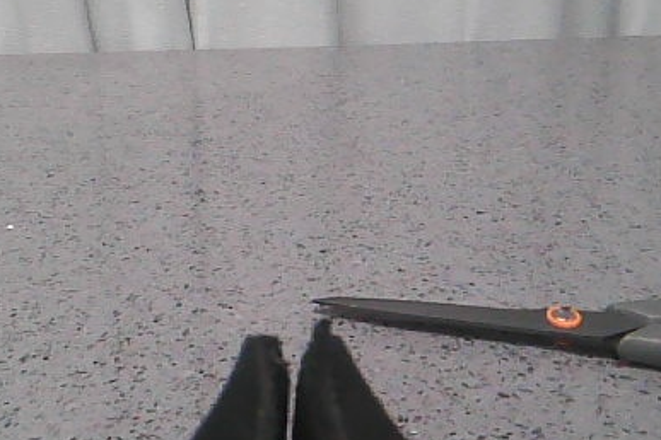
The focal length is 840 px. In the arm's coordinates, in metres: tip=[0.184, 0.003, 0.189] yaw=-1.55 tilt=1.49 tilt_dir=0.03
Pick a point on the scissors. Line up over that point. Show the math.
Scissors: pixel (600, 328)
Where the gripper would land: below the picture
Error right in the picture ≈ 0.097 m
Error up in the picture ≈ 0.126 m
Picture right, in the arm's axes = (cos(yaw), sin(yaw)) = (cos(-1.55), sin(-1.55)) = (0.021, -1.000)
Picture up, in the arm's axes = (-sin(yaw), cos(yaw)) = (1.000, 0.021)
Move = error right × picture right + error up × picture up = 0.097 × (0.021, -1.000) + 0.126 × (1.000, 0.021) = (0.128, -0.094) m
Target = tip + move = (0.184, 0.003) + (0.128, -0.094) = (0.312, -0.091) m
Length of the move = √(0.128² + (-0.094)²) = 0.159 m
Lined up to begin with (within 0.02 m)? 0.159 ≥ 0.02, so no
